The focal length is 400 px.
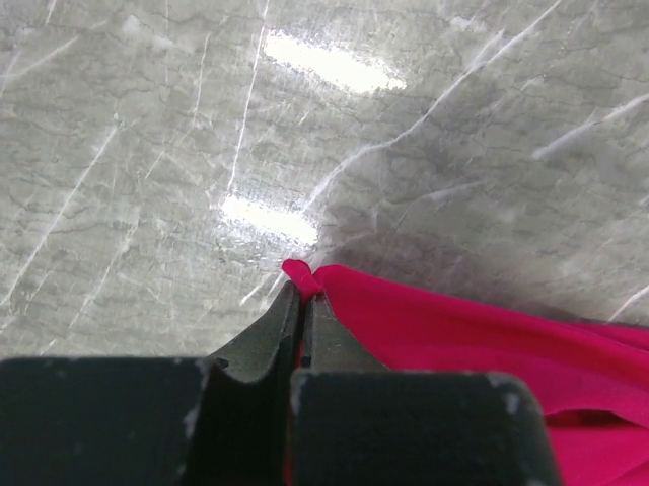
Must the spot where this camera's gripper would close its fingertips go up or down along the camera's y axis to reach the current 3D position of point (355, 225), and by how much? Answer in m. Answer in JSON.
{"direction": "up", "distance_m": 0.027}

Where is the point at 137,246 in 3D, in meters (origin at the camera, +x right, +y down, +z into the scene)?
(-0.094, 0.001, 0.201)

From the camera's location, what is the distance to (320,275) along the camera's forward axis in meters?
0.184

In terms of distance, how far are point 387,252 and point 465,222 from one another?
0.121 ft

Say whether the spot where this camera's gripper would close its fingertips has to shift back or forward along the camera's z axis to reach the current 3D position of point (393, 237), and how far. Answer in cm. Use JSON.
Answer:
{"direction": "forward", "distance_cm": 3.1}

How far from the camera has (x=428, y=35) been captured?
0.154m

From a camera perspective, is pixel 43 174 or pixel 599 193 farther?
pixel 43 174

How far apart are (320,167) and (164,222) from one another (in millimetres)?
82

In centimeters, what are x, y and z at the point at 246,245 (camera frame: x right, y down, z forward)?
(-3.7, 0.0, 19.2)

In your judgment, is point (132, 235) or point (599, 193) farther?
point (132, 235)

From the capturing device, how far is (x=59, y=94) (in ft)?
0.598

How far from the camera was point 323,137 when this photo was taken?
0.563 feet

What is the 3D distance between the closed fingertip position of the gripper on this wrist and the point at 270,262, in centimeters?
4.9

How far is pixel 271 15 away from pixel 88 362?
163mm

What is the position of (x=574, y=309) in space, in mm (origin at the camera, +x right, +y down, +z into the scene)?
(114, 29, 179)

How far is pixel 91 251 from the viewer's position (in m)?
0.205

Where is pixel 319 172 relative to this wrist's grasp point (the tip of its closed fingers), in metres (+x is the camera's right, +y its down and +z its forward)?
(0.005, -0.050, 0.027)

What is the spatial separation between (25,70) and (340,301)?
18.0 cm

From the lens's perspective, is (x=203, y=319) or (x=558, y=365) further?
(x=203, y=319)

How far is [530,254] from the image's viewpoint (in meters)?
0.174

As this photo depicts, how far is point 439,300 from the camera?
180 mm

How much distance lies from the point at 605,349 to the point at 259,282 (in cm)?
15.8

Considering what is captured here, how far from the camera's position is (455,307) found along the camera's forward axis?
178mm

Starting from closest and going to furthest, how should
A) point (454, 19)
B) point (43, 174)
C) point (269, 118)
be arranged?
1. point (454, 19)
2. point (269, 118)
3. point (43, 174)

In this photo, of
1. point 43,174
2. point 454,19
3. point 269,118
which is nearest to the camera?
point 454,19

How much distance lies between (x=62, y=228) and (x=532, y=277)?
232 millimetres

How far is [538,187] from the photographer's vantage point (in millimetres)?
165
